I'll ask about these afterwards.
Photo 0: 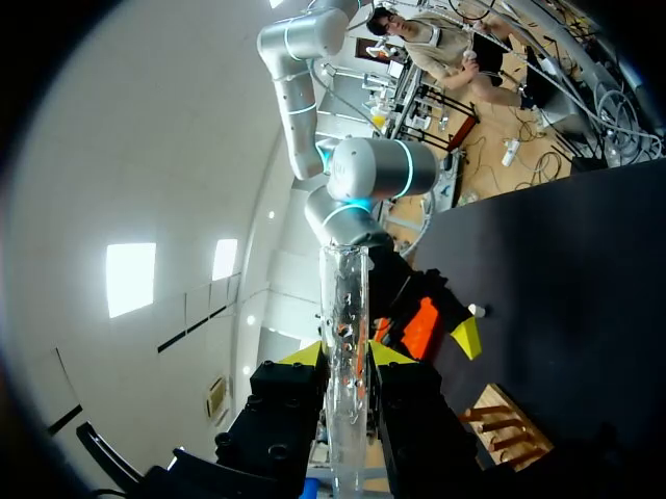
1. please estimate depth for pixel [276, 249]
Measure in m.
5.21 metres.
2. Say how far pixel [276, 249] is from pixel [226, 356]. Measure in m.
2.75 metres.
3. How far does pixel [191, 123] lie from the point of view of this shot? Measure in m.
1.41 metres.
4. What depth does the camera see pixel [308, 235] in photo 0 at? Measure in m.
5.21 metres.
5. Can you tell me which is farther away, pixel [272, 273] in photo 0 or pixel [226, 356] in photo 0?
Pixel [272, 273] in photo 0.
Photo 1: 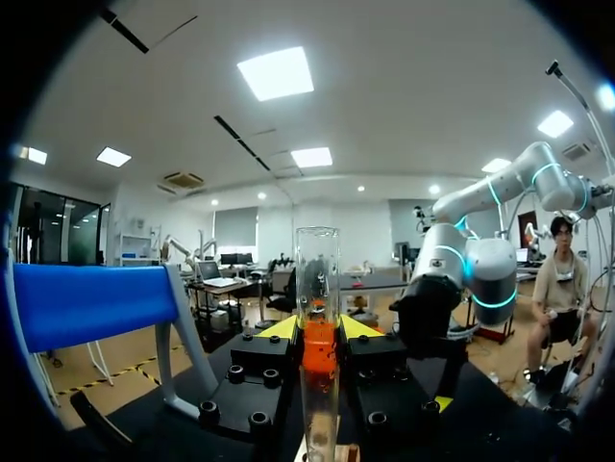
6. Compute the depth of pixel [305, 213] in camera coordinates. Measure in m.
5.40 metres.
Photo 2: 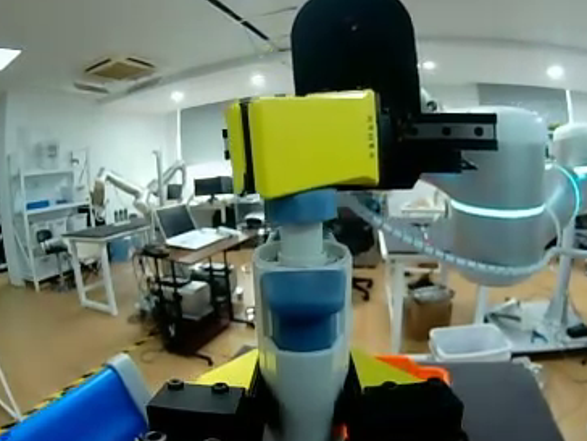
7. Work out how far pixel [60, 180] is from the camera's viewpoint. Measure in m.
4.05 metres.
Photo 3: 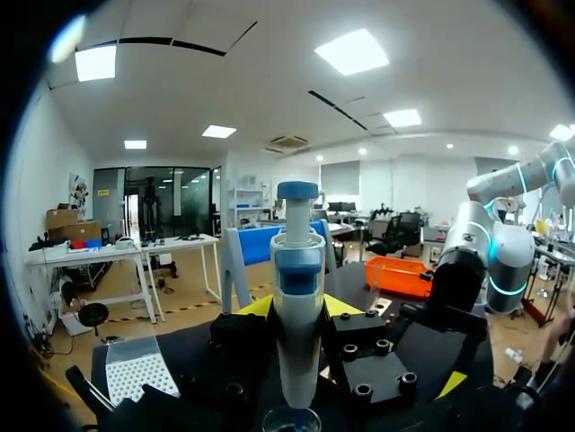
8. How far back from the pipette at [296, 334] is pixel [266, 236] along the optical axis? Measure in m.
0.31 metres.
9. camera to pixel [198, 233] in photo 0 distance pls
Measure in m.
2.16 metres.
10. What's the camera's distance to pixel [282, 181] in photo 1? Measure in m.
3.95 metres.
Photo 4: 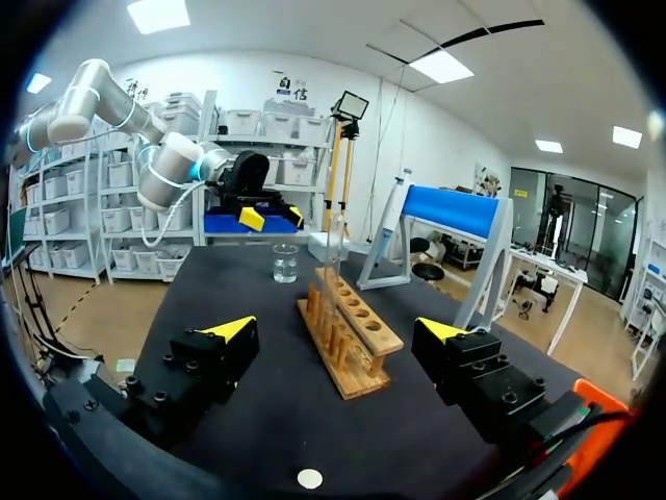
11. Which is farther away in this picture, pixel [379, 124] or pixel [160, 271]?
Pixel [379, 124].
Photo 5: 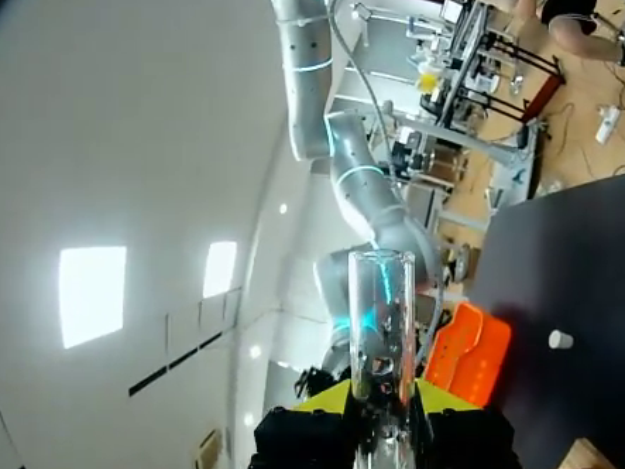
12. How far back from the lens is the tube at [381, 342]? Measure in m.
0.08 metres.
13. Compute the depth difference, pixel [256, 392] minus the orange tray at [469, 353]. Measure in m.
4.58 metres.
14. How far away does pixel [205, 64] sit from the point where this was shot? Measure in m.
2.05 metres.
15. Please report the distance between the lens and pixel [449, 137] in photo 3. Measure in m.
2.58 metres.
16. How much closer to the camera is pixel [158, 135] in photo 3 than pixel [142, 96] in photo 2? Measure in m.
1.69 metres.
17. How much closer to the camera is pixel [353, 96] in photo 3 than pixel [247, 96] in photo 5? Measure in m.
0.69 metres.
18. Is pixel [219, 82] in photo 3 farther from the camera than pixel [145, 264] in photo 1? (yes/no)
No.
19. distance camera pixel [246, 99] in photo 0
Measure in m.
2.07 metres.
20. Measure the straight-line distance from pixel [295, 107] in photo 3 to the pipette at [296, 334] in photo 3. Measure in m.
3.17 metres.
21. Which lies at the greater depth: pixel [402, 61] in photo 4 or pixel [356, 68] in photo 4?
Pixel [356, 68] in photo 4.
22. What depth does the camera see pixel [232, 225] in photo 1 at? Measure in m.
5.70 metres.
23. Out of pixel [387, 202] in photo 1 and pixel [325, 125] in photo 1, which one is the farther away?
Pixel [387, 202] in photo 1.
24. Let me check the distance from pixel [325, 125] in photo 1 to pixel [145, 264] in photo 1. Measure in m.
4.47 metres.
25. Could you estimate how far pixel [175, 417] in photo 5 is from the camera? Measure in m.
2.52 metres.
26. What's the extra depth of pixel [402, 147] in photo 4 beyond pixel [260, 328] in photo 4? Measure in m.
2.48 metres.
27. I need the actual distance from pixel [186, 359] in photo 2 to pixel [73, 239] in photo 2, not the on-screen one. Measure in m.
1.68 metres.
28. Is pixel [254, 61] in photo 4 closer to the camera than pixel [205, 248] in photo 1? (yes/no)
Yes.
